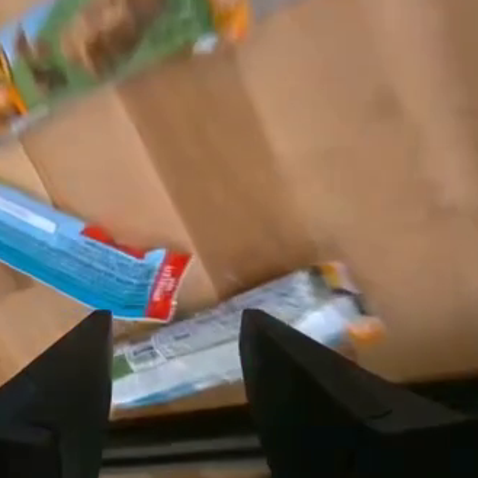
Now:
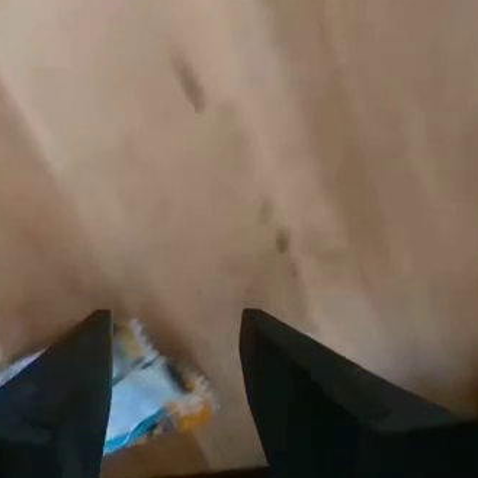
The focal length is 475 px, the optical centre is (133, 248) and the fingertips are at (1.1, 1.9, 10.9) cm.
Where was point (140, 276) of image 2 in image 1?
[332, 236]
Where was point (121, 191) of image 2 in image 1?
[328, 176]
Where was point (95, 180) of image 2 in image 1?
[310, 170]
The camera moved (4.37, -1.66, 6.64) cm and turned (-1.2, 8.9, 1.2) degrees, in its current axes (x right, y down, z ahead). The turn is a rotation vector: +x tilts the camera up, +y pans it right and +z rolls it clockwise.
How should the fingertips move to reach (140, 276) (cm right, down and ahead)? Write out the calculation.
Same point in image 1: (332, 236)
Lens distortion: small
Corrected for the turn = (332, 236) rotated by (1.2, -8.9, -1.2) degrees = (250, 224)
Shift in x = 250 - 140 = 110 px
Pixels from centre = 250 - 133 = 117 px
Depth = (focal length * move right - pixels from centre * move ahead) / shift = (475 * 4.37 - 117 * 6.64) / 110 = (2075.75 - 776.88) / 110 = 1298.87 / 110 = 11.8 cm
Right of the camera = (x - centre x) * depth / focal length = (140 - 133) * 11.8 / 475 = 0.2 cm
Down from the camera = (y - centre y) * depth / focal length = (276 - 248) * 11.8 / 475 = 0.7 cm
Offset = (right, down, depth) - fingertips = (0.2, 0.7, 11.8) - (1.1, 1.9, 10.9) = (-0.9, -1.2, 0.9) cm
Between the fingers? maybe
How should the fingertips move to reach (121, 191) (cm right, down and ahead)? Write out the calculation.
Same point in image 1: (328, 176)
Lens distortion: small
Corrected for the turn = (328, 176) rotated by (1.2, -8.9, -1.2) degrees = (245, 166)
Shift in x = 245 - 121 = 124 px
Pixels from centre = 245 - 133 = 112 px
Depth = (focal length * move right - pixels from centre * move ahead) / shift = (475 * 4.37 - 112 * 6.64) / 124 = (2075.75 - 743.68) / 124 = 1332.07 / 124 = 10.7 cm
Right of the camera = (x - centre x) * depth / focal length = (121 - 133) * 10.7 / 475 = -0.3 cm
Down from the camera = (y - centre y) * depth / focal length = (191 - 248) * 10.7 / 475 = -1.3 cm
Offset = (right, down, depth) - fingertips = (-0.3, -1.3, 10.7) - (1.1, 1.9, 10.9) = (-1.4, -3.2, -0.2) cm
Between the fingers? no
